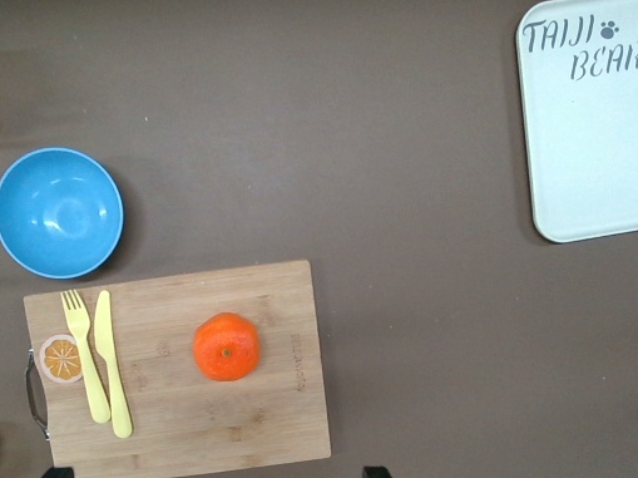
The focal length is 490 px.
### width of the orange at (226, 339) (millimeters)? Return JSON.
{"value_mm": 69}

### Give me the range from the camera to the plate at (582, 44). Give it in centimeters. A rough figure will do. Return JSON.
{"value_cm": 54}

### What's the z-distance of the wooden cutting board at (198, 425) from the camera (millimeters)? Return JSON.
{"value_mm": 568}

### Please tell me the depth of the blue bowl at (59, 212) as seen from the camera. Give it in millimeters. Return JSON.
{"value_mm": 538}

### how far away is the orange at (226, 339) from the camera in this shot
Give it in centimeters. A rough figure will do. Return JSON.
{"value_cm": 50}

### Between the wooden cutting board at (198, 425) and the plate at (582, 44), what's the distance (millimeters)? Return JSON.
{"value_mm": 611}

